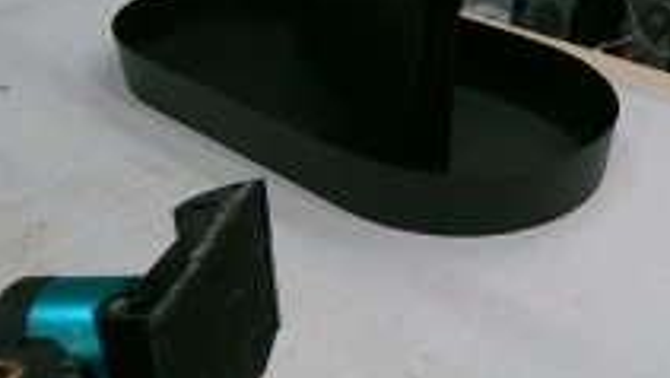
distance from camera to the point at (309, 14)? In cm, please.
44.1 centimetres
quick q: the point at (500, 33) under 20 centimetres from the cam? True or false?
false
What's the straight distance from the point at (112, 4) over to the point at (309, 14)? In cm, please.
16.7 centimetres
